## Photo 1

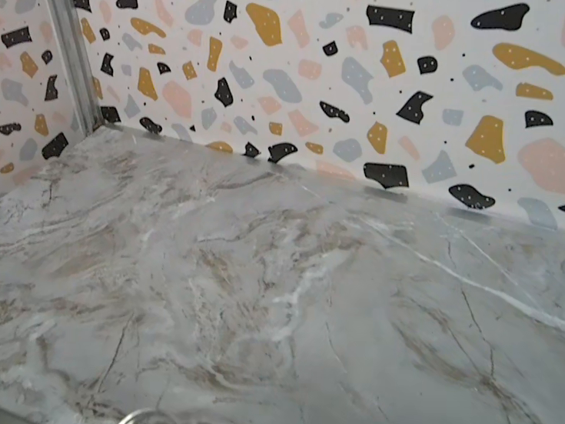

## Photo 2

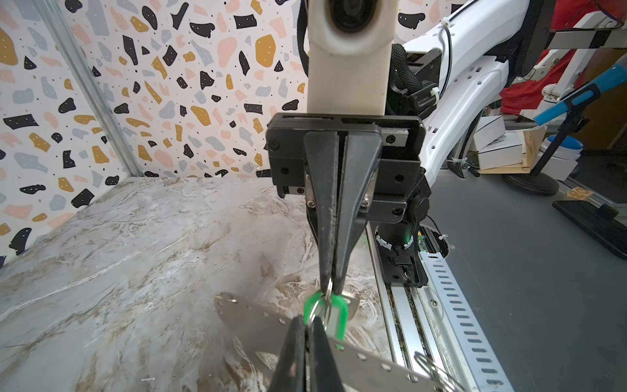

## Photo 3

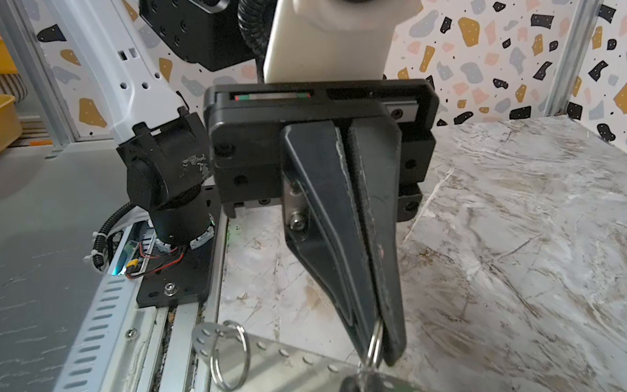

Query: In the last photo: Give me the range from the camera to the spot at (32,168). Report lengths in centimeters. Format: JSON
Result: {"result_cm": 64.2}
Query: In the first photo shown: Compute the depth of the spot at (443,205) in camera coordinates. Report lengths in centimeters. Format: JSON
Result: {"result_cm": 67.9}
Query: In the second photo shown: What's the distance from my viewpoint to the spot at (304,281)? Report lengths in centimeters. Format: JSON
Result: {"result_cm": 37.9}
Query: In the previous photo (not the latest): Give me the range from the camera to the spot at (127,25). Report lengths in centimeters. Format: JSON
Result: {"result_cm": 53.4}
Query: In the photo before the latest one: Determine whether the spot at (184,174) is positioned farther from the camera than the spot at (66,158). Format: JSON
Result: {"result": true}
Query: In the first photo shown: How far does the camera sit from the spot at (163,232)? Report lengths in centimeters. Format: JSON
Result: {"result_cm": 63.6}
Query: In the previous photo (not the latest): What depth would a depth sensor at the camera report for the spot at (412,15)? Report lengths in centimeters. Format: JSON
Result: {"result_cm": 50.2}
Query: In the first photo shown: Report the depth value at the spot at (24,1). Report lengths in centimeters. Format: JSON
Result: {"result_cm": 73.2}
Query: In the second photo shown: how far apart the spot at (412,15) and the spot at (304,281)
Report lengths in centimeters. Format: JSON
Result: {"result_cm": 59.4}
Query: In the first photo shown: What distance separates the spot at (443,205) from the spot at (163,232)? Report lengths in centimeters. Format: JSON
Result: {"result_cm": 34.5}
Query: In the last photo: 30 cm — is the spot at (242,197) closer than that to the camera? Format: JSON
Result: {"result": true}
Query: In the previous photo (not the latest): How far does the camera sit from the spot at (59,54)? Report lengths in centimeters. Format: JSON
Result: {"result_cm": 53.5}
